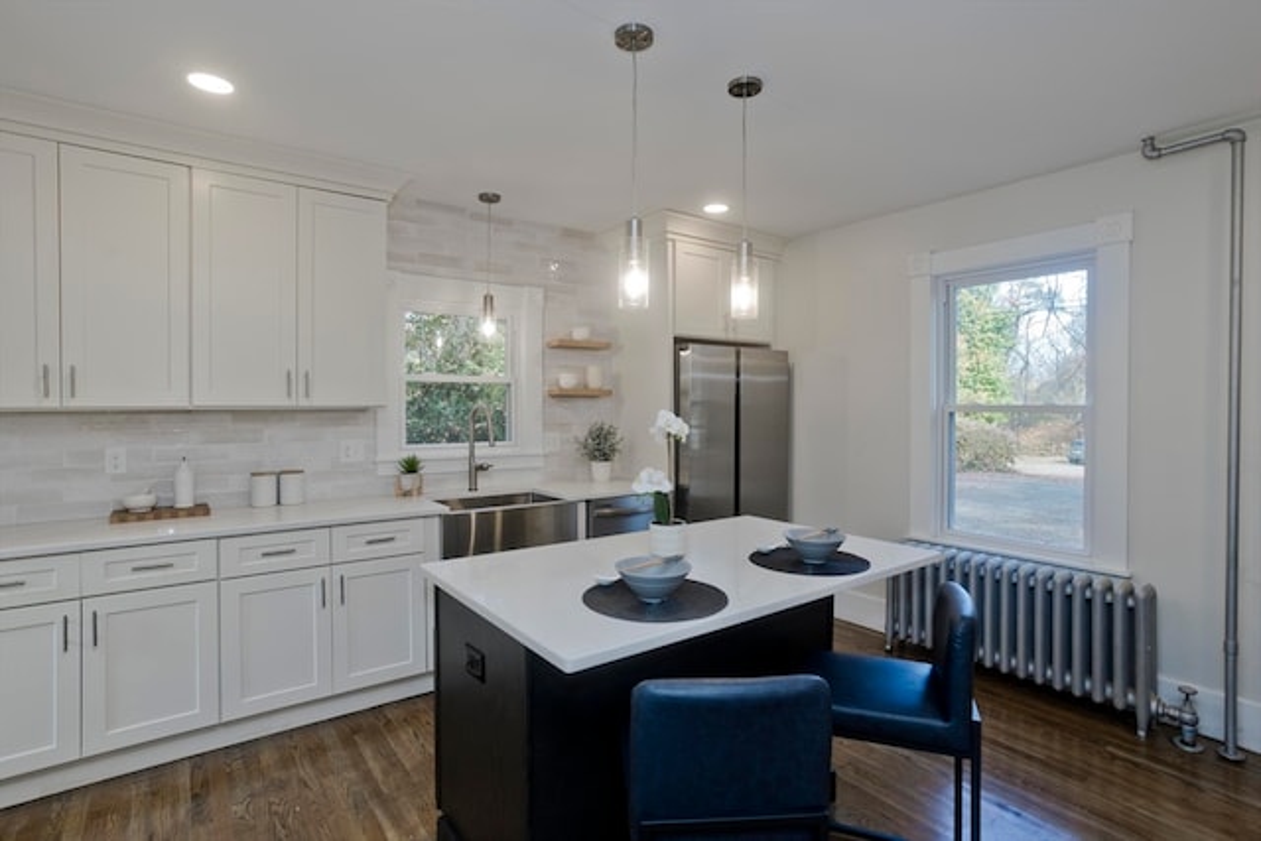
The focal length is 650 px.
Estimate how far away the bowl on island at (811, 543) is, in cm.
209.2
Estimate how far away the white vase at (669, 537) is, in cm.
198.8
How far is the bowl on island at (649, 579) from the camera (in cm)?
164.6
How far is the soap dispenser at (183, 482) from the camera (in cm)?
288.9
